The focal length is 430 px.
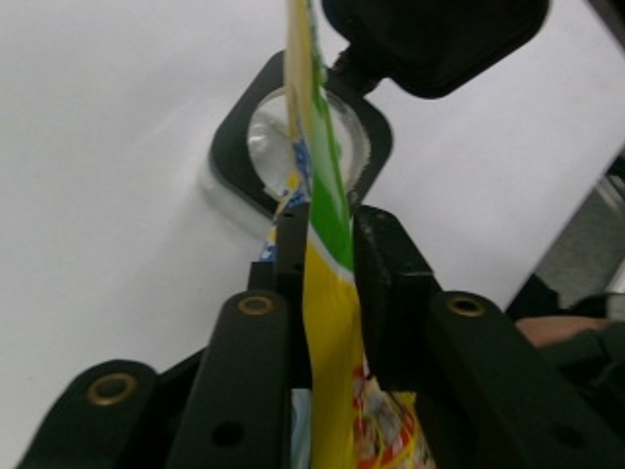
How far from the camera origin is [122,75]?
246mm

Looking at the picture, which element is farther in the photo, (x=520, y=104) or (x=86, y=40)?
(x=520, y=104)

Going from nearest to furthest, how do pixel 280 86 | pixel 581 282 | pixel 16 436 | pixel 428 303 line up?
1. pixel 428 303
2. pixel 280 86
3. pixel 16 436
4. pixel 581 282

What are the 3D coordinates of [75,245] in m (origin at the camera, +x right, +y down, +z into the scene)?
(-0.135, 0.006, 0.233)

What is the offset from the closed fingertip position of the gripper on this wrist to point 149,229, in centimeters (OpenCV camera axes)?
(-10.1, -0.5, 13.5)

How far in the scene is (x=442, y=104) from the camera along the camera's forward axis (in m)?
0.32

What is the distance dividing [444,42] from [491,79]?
19.0cm

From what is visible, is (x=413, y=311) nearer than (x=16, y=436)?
Yes

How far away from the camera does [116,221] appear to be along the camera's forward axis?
0.791 ft

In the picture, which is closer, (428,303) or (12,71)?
(428,303)

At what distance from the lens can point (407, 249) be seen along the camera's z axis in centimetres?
8.9

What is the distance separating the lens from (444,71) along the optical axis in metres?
0.18

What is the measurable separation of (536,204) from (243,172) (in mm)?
265

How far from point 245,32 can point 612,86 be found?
32.3 cm

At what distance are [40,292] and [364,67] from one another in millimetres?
209

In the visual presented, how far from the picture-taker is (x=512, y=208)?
339 millimetres

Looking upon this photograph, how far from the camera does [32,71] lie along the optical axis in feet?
0.75

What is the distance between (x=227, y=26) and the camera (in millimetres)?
269

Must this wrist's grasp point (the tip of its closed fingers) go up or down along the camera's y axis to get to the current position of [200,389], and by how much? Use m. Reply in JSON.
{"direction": "down", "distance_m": 0.019}

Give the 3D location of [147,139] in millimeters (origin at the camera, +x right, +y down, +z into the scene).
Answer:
(-99, -57, 249)

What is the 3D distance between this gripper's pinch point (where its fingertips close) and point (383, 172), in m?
0.20

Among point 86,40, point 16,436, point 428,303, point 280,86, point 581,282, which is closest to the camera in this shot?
point 428,303

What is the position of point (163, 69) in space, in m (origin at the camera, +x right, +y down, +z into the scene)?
(-0.092, -0.101, 0.254)

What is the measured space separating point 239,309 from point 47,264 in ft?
0.67

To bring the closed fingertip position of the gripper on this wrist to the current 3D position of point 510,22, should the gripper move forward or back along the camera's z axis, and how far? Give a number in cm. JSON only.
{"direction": "forward", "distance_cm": 4.3}

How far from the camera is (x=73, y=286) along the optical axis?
23.2 centimetres

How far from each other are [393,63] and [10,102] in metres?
0.21
